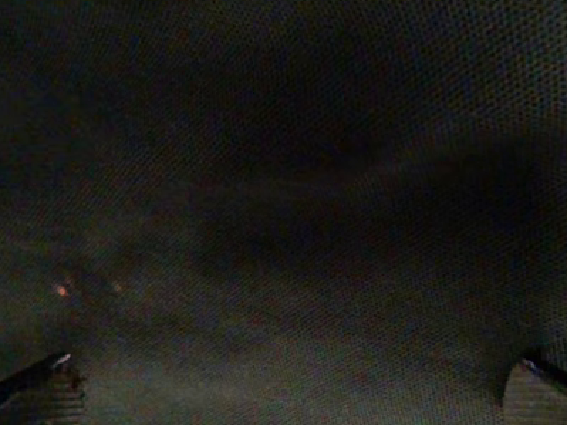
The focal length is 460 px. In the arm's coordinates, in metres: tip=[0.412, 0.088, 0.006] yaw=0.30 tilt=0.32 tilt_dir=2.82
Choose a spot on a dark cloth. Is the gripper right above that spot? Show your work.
Dark cloth: pixel (299, 169)
Going straight down, the gripper lands at: (308, 346)
Error right in the image ≈ -0.002 m
Error up in the image ≈ 0.041 m
Image right, in the arm's axes = (cos(yaw), sin(yaw)) = (cos(0.30), sin(0.30)) = (0.955, 0.296)
Image up, in the arm's axes = (-sin(yaw), cos(yaw)) = (-0.296, 0.955)
Move = error right × image right + error up × image up = -0.002 × (0.955, 0.296) + 0.041 × (-0.296, 0.955) = (-0.014, 0.039) m
Target = tip + move = (0.412, 0.088) + (-0.014, 0.039) = (0.398, 0.127) m
Length of the move = √((-0.014)² + 0.039²) = 0.041 m
Lined up (within 0.02 m)? 0.041 ≥ 0.02, so no
